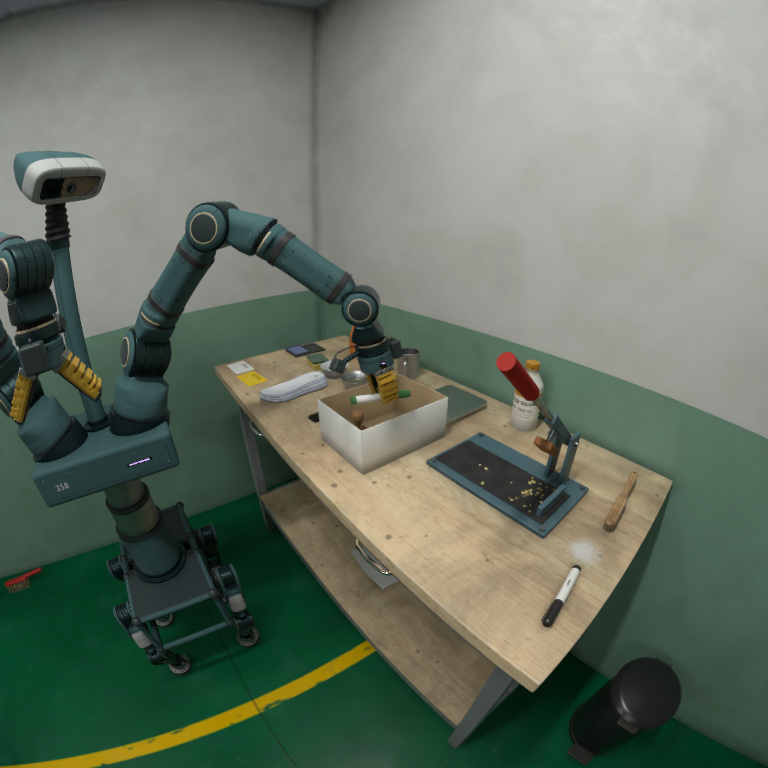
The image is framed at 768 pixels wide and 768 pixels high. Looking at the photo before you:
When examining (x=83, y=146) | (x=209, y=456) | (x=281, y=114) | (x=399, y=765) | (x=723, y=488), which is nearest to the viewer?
(x=723, y=488)

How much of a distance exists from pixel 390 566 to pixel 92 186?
40.08 inches

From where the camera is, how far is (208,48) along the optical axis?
1076mm

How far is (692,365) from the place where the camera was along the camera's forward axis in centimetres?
64.2

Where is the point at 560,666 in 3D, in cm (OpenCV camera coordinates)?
(67.9, 108.6, 104.0)

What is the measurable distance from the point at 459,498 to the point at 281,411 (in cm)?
60.3

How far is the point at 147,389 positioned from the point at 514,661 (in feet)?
2.975

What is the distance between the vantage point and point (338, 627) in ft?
4.217

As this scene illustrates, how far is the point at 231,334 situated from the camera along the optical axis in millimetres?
1692

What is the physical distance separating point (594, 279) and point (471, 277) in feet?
1.331

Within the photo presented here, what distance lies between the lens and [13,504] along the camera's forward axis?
113.3cm

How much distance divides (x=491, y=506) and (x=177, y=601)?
918 mm

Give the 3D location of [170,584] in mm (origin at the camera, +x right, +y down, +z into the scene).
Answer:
(-652, 612, 902)

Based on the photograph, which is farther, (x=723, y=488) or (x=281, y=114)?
(x=281, y=114)

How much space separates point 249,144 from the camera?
1.407 meters

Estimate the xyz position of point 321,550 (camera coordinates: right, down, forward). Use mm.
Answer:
(-251, 667, 1388)

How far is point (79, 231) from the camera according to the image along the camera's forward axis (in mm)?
1089

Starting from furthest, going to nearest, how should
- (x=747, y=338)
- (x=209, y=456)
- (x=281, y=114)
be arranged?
(x=209, y=456), (x=281, y=114), (x=747, y=338)

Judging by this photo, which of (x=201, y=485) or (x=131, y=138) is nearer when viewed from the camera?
(x=131, y=138)

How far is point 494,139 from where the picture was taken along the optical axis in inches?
34.64

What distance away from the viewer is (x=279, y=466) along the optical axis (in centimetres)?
211.3

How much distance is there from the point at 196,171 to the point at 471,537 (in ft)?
5.579

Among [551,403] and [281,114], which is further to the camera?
[281,114]
